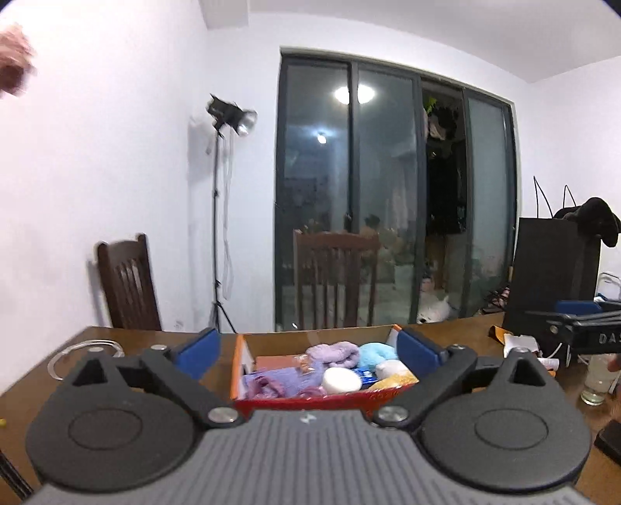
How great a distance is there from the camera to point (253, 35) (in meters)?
1.715

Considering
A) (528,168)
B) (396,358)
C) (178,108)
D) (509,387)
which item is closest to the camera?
(509,387)

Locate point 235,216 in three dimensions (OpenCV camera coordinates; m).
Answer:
(-0.499, -0.293, 1.907)

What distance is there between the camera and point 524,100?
210.3cm

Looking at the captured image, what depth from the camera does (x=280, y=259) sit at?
213.5cm

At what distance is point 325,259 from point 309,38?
177.4 cm

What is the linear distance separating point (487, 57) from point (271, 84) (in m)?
2.169

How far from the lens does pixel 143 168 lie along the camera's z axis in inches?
41.78

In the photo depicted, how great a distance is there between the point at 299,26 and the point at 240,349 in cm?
237.2

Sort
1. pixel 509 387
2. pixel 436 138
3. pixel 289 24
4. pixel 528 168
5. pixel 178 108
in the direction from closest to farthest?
pixel 509 387 → pixel 178 108 → pixel 289 24 → pixel 528 168 → pixel 436 138

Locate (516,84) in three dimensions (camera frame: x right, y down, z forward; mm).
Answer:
(2210, -1863, 2064)

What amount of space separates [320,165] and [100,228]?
65.17 inches

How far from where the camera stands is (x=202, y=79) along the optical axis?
1721mm

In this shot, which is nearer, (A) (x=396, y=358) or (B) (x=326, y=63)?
(A) (x=396, y=358)

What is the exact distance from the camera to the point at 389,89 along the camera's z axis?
2040mm

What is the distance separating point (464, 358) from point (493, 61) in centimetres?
329.1

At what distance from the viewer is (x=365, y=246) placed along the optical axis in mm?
1335

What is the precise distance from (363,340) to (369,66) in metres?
2.241

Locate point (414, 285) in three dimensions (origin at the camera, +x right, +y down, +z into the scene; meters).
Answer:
(0.871, 0.209, 2.287)

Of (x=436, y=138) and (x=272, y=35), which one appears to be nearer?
(x=272, y=35)

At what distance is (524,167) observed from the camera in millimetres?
2192

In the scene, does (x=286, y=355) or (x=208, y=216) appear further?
(x=208, y=216)

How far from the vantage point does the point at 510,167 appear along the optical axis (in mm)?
2266
